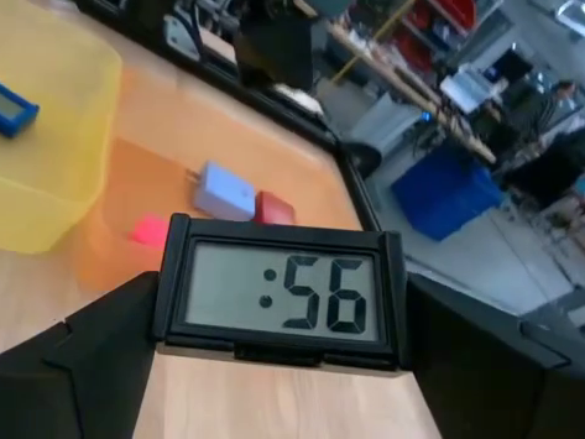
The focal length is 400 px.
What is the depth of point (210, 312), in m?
0.092
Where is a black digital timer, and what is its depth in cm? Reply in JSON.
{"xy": [278, 291], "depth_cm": 9.4}
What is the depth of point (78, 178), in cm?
29.2
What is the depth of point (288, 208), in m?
0.421
